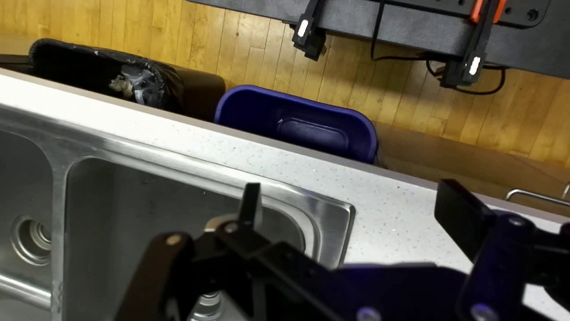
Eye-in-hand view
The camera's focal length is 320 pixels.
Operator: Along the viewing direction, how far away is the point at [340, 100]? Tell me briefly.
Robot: That's 1.192 meters.
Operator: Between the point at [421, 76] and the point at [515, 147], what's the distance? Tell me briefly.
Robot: approx 0.400 meters
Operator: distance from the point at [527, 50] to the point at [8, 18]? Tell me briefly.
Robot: roughly 1.837 meters
